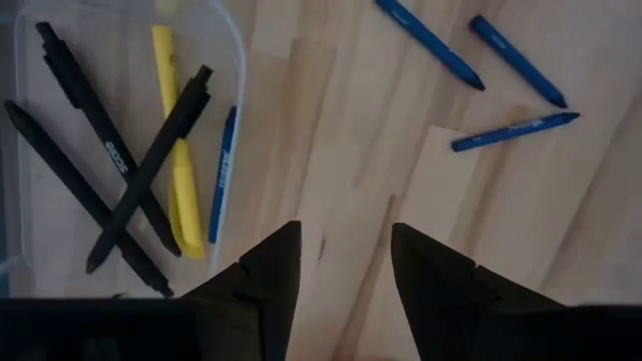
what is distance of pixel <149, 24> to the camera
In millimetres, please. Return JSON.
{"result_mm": 170}

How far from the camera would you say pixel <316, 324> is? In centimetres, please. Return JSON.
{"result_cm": 24.7}

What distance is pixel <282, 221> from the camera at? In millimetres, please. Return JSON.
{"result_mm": 218}

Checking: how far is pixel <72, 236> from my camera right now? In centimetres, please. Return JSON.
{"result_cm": 20.0}

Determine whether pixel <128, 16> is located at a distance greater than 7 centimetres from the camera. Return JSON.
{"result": true}

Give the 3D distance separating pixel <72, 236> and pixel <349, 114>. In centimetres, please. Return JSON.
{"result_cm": 18.8}

